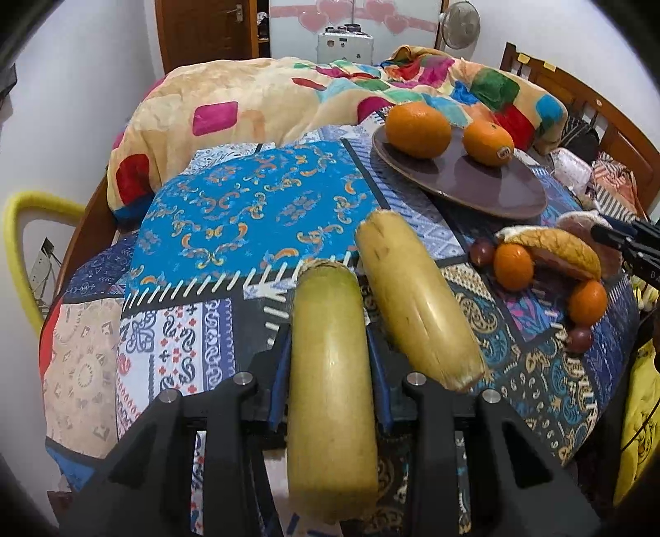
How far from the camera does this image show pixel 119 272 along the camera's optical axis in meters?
0.288

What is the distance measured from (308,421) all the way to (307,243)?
114 millimetres

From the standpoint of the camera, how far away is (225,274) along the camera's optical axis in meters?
0.150

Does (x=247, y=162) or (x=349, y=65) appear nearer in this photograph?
(x=247, y=162)

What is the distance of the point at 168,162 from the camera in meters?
0.398

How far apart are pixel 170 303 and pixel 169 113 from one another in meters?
0.502

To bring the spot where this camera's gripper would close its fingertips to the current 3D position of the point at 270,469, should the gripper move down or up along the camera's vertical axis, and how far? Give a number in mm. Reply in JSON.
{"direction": "down", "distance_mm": 55}

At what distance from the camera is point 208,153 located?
331 millimetres

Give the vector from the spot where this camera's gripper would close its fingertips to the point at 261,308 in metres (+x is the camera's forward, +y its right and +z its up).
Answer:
(0.007, -0.038, 0.011)

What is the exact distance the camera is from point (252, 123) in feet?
1.253

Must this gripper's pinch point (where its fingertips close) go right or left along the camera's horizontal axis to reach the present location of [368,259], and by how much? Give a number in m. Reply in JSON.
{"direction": "right", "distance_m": 0.020}

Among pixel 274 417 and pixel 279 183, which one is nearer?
pixel 274 417

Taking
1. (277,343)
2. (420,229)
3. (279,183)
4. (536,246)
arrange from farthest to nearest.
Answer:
(279,183) → (420,229) → (536,246) → (277,343)

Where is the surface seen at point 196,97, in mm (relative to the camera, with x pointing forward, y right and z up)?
(397, -289, 362)

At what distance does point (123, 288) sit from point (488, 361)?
39.5 centimetres

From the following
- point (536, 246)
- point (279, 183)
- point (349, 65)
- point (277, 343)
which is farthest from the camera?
point (349, 65)

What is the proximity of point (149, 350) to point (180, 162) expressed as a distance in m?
0.411

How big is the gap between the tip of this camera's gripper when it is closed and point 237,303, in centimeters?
5.6

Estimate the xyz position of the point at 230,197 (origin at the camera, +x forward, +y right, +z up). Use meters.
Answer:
(0.196, -0.084, 0.058)

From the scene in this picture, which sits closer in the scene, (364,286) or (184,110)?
(364,286)

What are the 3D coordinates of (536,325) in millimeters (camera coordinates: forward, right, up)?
(125, 138, -39)

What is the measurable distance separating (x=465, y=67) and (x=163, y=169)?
0.901 metres

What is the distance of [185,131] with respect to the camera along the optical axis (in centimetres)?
38.0

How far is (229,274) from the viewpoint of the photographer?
15.0 centimetres

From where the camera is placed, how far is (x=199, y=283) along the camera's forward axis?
0.146 m

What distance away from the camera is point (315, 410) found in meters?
0.079

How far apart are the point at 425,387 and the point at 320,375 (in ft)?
0.123
